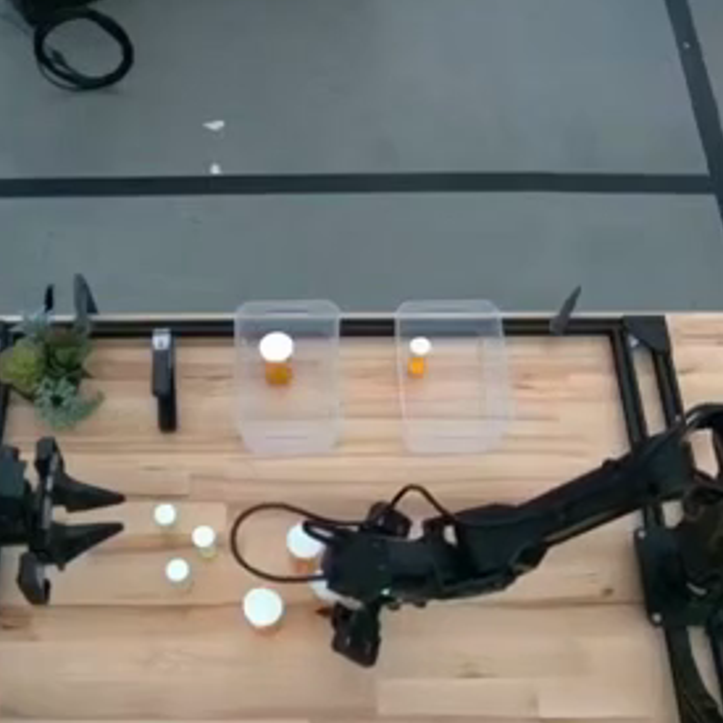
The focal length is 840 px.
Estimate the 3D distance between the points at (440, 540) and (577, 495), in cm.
14.3
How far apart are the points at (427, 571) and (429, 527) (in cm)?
4.5
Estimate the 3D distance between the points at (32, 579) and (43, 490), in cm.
11.7
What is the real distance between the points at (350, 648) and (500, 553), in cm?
20.3
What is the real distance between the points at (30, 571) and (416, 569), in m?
0.375
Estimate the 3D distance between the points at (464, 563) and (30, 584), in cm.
42.2
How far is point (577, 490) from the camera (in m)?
0.739
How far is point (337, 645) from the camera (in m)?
0.883
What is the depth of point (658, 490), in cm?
68.2
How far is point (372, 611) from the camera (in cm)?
91.8
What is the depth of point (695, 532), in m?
0.903
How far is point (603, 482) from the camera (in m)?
0.721
